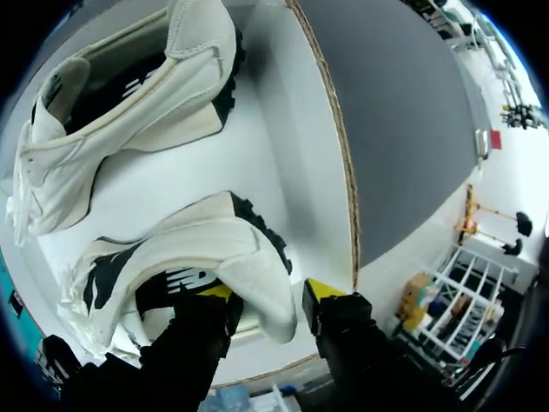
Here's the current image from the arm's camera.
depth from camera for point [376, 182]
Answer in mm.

220 millimetres.

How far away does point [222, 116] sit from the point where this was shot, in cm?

13.7 centimetres.

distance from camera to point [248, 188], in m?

0.167 metres.

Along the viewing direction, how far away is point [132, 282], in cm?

7.1 centimetres.

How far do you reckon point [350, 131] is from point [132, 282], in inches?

9.6 inches.

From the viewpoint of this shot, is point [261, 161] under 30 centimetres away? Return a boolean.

True

